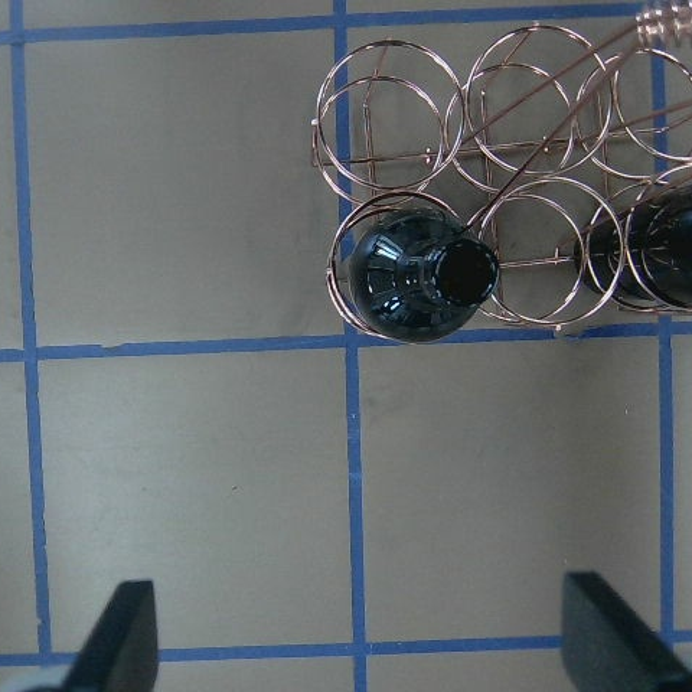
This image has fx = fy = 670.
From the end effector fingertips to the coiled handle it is 17.7 cm.
